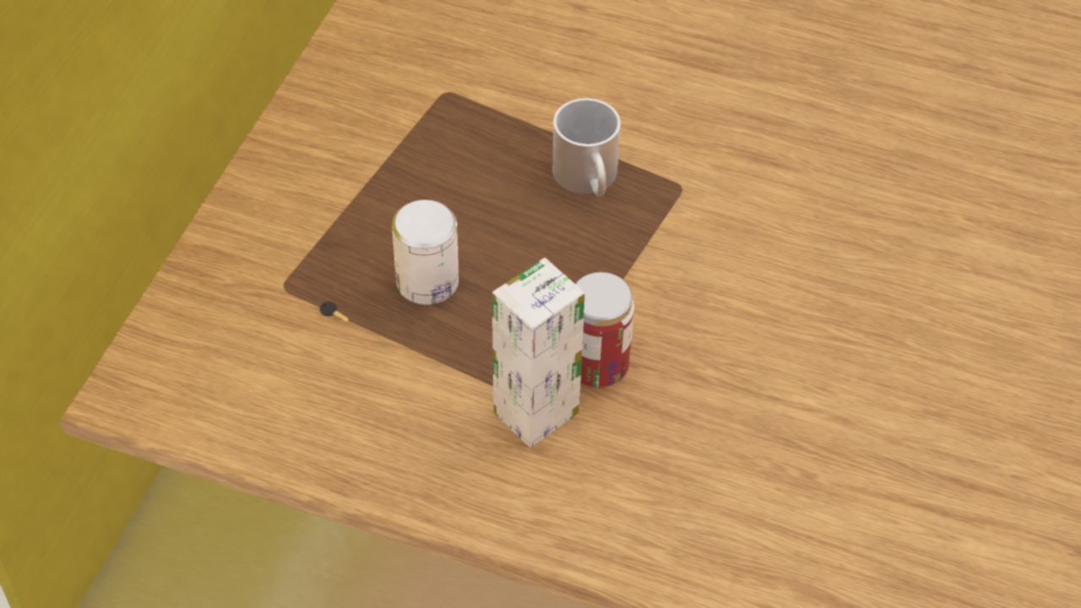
Estimate how far from the lens the can at <426, 252> is.
=> 2.02m
How far away from the viewer does the surface at <563, 107> sit?
=> 2.19m
What's the depth to the box at <537, 351>?
=> 1.85m
How far does the surface at <129, 261> sit from the box at <537, 351>?
=> 0.82m
